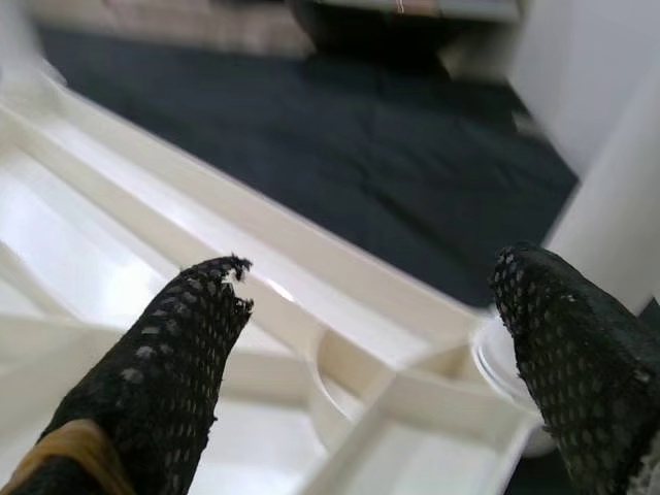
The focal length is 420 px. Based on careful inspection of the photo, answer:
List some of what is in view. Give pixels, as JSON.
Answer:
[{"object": "round socket", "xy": [345, 376]}]

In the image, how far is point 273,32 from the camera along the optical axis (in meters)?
0.861

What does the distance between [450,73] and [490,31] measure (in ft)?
0.340

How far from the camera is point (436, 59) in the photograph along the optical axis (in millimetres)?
837

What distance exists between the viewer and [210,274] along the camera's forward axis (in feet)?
0.284

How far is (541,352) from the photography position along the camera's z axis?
0.078 m

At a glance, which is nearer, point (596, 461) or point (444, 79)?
point (596, 461)

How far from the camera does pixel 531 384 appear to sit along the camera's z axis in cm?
8.3

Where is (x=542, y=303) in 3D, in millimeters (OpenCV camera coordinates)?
(40, 11, 78)

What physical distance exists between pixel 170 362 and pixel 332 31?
2.917ft

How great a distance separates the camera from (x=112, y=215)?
28.7cm

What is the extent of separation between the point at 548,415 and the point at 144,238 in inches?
10.10

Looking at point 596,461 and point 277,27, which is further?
point 277,27

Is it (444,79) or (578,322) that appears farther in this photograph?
(444,79)

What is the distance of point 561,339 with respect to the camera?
7.2 centimetres

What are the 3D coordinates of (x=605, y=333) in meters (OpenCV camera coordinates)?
(0.042, 0.014, 0.064)

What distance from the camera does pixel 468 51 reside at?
823 mm
